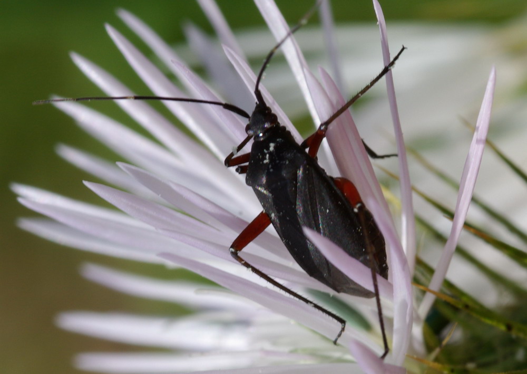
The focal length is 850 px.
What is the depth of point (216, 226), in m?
0.037
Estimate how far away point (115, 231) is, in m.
0.038
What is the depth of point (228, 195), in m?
0.044
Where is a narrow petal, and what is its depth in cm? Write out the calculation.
Position in the image: (463, 191)
Edge pixels: (423, 316), (495, 69)
Span in pixels = √((495 − 423)² + (316 − 69)²) = 257 px
Physical span ≈ 1.0 cm
Depth = focal length × physical span ÷ span in pixels = 850 × 1.0 ÷ 257 = 3.3 cm
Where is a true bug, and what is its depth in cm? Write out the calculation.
Position in the image: (300, 196)
Edge pixels: (213, 101), (387, 352)
Span in pixels = √((387 − 213)² + (352 − 101)²) = 305 px
Physical span ≈ 1.4 cm
Depth = focal length × physical span ÷ span in pixels = 850 × 1.4 ÷ 305 = 3.9 cm
